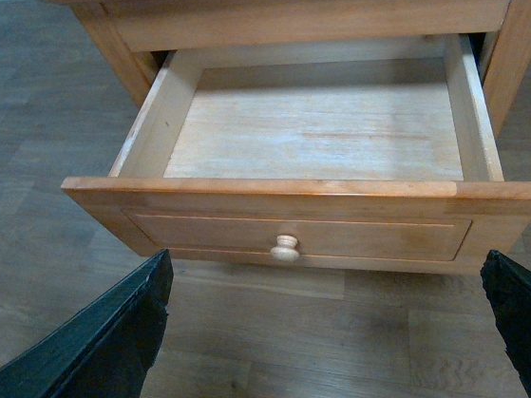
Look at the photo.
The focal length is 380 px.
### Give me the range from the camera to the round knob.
13.2 in

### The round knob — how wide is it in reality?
0.8 in

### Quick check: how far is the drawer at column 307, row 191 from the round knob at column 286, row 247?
3.0 in

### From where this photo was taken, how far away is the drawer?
11.1 in

